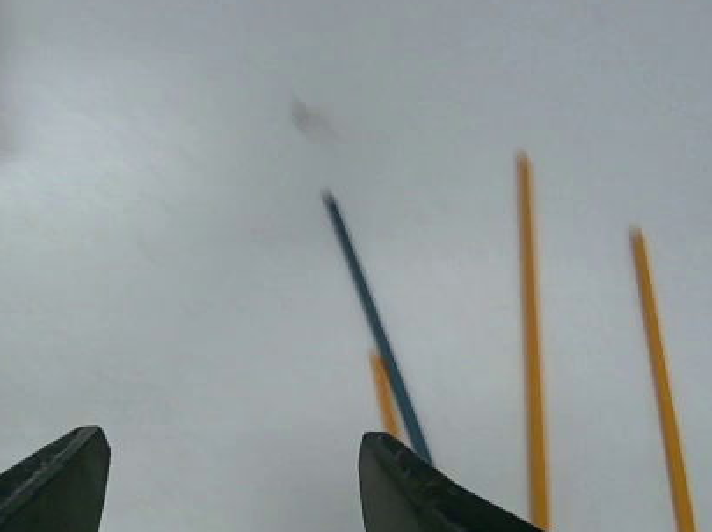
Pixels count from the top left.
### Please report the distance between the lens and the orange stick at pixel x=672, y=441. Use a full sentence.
The depth at the orange stick at pixel x=672, y=441 is 32 cm.

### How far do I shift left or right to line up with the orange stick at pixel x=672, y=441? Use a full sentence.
Lining my fingers up with the orange stick at pixel x=672, y=441 takes a sideways move of 20 cm right.

